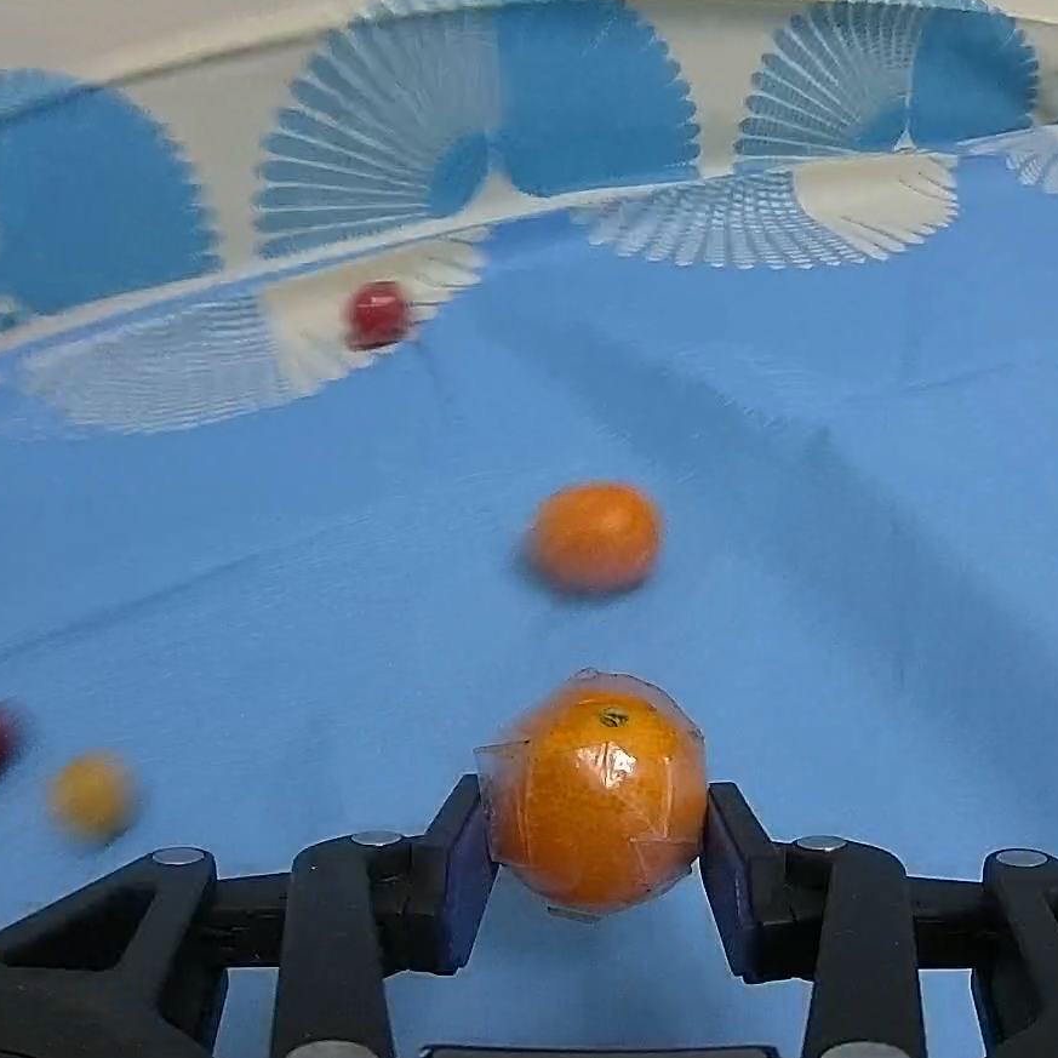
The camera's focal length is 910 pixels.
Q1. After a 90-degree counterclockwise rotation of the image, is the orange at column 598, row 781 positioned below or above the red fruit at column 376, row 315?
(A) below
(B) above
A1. B

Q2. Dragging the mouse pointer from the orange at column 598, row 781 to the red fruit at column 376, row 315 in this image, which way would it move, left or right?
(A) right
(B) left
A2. B

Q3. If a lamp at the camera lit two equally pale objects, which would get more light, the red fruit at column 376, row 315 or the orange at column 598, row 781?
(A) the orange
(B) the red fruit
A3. A

